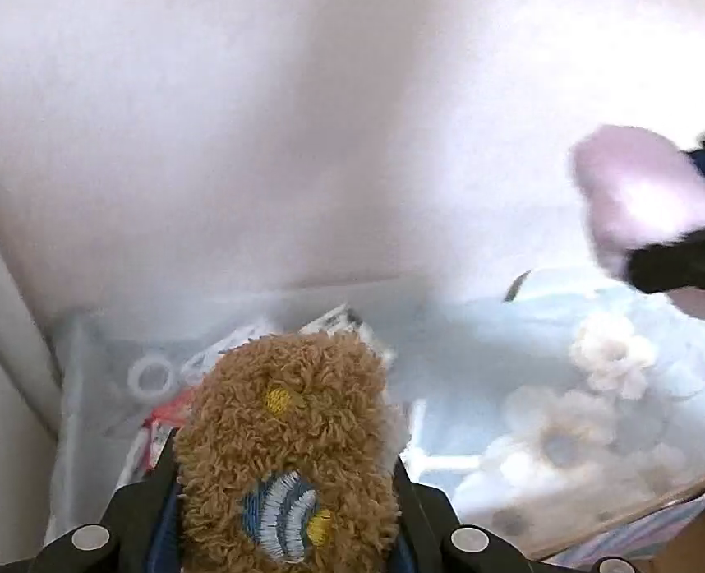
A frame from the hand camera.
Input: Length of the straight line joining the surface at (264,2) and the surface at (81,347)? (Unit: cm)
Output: 26.0 centimetres
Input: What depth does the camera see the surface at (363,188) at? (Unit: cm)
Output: 34.4 centimetres
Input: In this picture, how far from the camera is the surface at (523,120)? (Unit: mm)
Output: 326 millimetres
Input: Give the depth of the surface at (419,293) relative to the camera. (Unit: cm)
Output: 42.8 centimetres
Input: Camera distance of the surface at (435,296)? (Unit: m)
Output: 0.434 metres
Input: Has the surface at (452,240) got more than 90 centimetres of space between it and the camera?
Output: Nope
